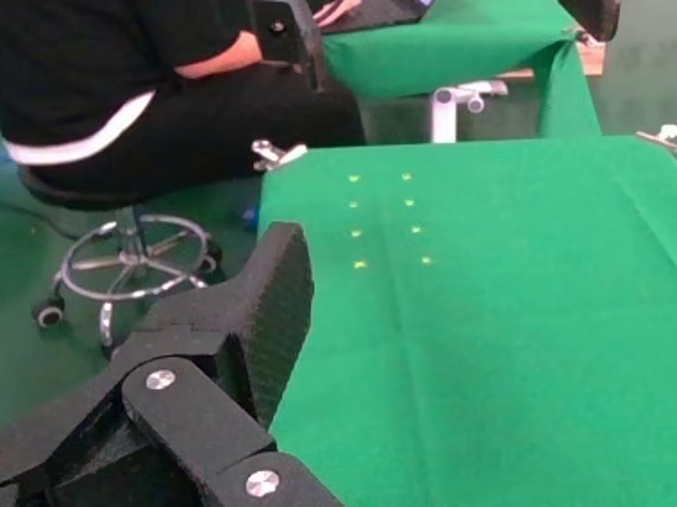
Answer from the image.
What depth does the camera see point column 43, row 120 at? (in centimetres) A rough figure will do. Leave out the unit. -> 126
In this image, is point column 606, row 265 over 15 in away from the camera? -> Yes
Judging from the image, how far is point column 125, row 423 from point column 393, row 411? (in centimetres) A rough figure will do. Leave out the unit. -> 61
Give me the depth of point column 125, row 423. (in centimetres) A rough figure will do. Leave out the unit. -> 11
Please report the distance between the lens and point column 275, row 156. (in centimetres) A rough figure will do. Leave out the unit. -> 110
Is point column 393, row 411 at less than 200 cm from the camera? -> Yes
